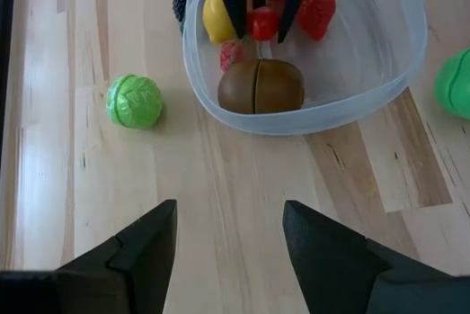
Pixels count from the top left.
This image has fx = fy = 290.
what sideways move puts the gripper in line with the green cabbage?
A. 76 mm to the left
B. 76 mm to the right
A
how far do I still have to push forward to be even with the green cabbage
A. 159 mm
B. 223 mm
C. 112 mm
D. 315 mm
A
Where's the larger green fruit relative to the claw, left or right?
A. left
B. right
B
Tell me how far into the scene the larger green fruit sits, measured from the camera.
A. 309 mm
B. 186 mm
B
